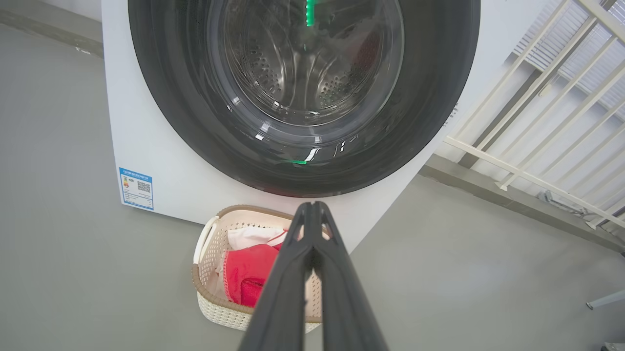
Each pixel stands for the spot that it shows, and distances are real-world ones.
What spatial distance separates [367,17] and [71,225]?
0.716 m

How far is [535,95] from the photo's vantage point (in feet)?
4.074

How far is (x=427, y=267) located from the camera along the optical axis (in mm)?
811

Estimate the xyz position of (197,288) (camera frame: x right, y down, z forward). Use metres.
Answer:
(-0.182, 0.191, 0.374)

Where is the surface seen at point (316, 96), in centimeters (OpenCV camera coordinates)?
(0.8, -13.8, 44.9)

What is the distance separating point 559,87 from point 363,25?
1.482 m

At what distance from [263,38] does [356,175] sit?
28.9cm

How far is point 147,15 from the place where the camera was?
0.986 feet

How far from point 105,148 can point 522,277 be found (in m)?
1.623

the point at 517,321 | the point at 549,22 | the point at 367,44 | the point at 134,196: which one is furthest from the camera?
the point at 549,22

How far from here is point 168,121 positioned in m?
0.401

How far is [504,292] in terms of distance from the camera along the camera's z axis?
0.848 m

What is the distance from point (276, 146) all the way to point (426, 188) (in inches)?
44.25

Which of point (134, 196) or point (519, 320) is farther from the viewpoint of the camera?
point (519, 320)

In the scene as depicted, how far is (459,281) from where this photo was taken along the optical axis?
81.1 cm

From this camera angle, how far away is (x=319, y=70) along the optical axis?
0.422m

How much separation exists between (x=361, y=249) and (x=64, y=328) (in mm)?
695

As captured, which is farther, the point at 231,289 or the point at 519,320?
the point at 519,320

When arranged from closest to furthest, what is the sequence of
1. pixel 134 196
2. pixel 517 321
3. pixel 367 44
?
pixel 367 44, pixel 134 196, pixel 517 321

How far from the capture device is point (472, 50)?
1.057ft

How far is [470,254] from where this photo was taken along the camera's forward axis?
96.4cm

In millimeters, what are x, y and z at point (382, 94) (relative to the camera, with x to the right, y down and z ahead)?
(120, -127, 400)

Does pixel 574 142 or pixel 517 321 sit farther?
pixel 574 142
